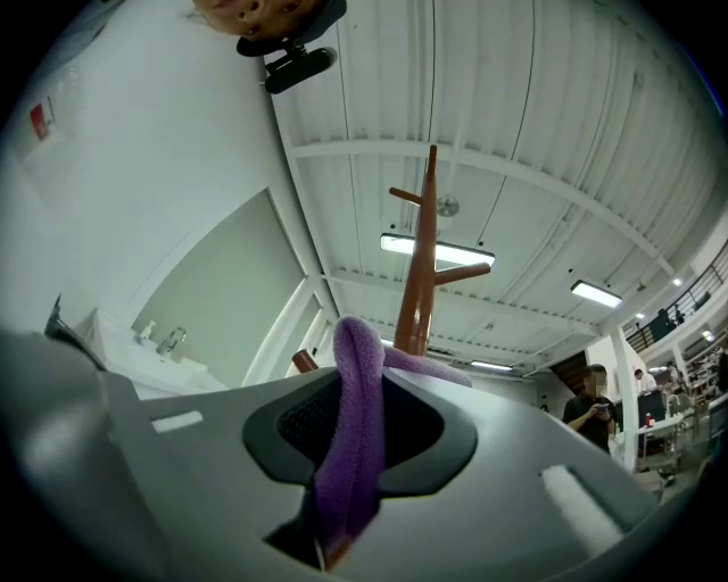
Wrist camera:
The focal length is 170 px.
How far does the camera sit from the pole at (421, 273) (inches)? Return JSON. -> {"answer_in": 7.4}
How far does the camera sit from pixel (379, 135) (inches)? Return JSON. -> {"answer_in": 47.5}
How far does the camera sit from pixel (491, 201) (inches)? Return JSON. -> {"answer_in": 50.9}
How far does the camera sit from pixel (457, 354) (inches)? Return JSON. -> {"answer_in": 149.7}
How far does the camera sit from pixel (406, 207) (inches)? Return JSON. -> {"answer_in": 66.3}
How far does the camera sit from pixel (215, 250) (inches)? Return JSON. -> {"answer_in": 47.5}
